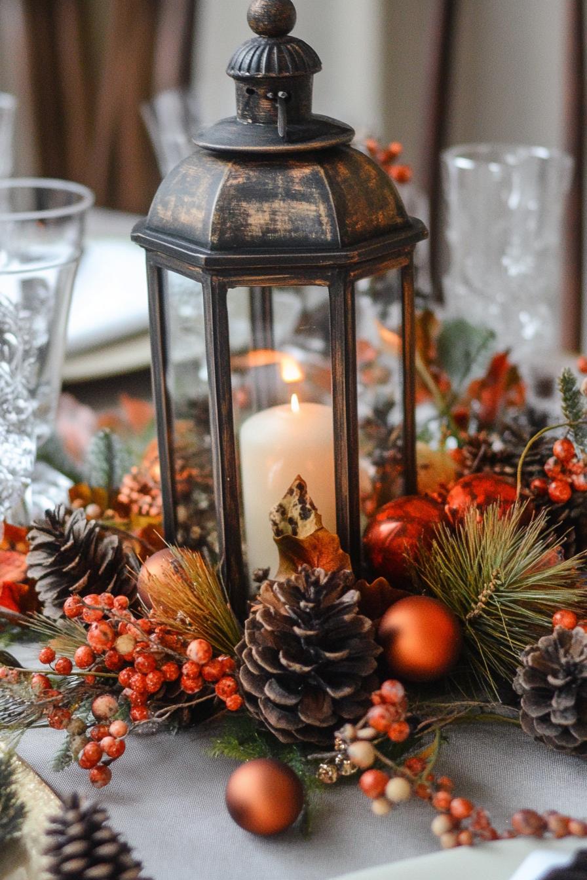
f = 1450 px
Would a 3.6 cm slot accommodate the large pinecone at (307, 655) widthwise? Answer in JSON. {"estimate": false}
Would a 4 cm slot accommodate the orange berry sprig at (132, 678) widthwise? Answer in JSON. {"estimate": false}
Would a 8 cm slot accommodate the white pillar candle widthwise? Answer in JSON. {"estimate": true}
Would a 10 cm slot accommodate the orange ornament ball at (420, 639) widthwise? Answer in JSON. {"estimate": true}
Would a 6 cm slot accommodate the green pine sprig at (107, 460) widthwise? Answer in JSON. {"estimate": true}
Find the depth of the orange ornament ball at (420, 639). (Unit: centimetres) Answer in JSON. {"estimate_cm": 79.4}
What's the camera depth reading for the white pillar candle (centimetres)? Answer in JSON. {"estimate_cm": 87.9}
